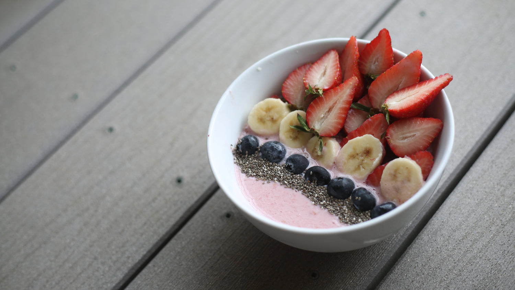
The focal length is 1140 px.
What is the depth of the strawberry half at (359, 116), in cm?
76.5
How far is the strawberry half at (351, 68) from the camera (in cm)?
77.1
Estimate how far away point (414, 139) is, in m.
0.740
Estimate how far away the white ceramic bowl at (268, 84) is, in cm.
74.8
